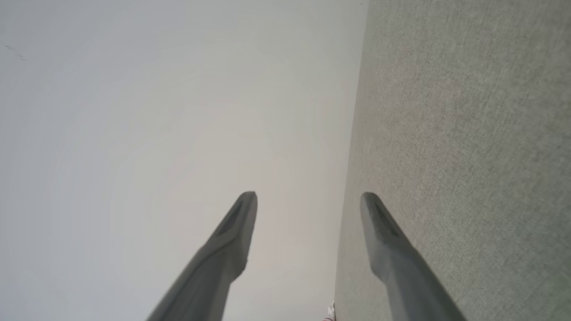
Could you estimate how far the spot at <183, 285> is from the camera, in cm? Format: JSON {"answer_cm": 6.9}
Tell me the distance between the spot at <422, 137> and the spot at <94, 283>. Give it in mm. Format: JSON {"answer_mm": 904}
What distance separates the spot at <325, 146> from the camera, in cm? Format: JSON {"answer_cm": 63.0}
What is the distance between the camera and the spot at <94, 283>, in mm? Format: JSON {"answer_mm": 754}
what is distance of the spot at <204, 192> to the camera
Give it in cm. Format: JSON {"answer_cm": 66.1}
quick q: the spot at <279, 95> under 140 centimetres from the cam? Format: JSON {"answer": true}
